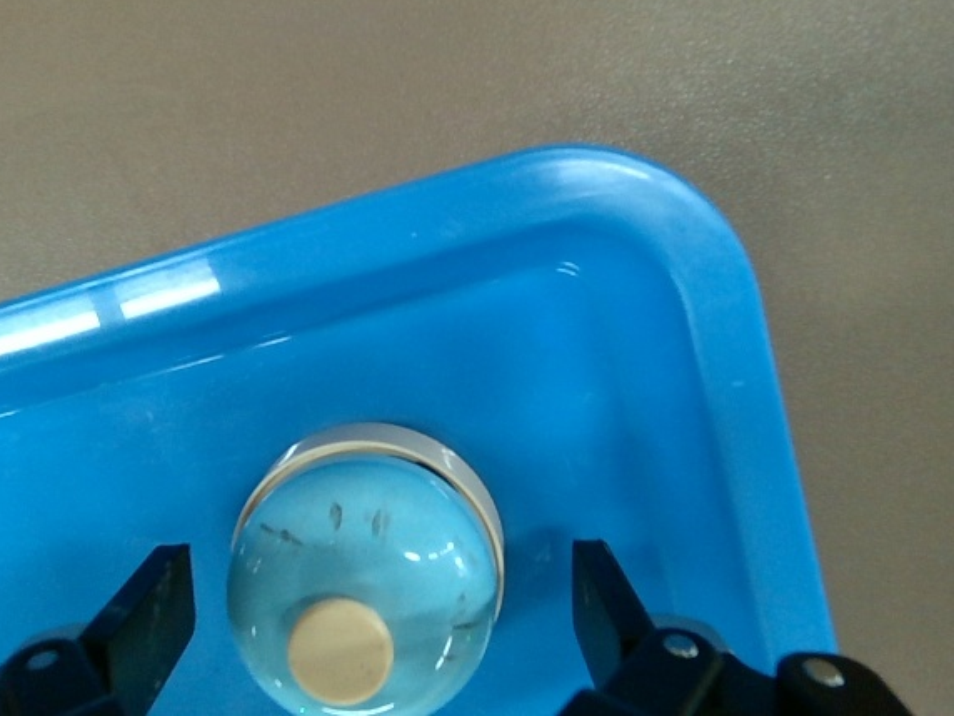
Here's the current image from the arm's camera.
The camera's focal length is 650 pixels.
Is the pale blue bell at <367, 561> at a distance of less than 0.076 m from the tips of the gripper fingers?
Yes.

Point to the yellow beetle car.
I can't find the yellow beetle car in this picture.

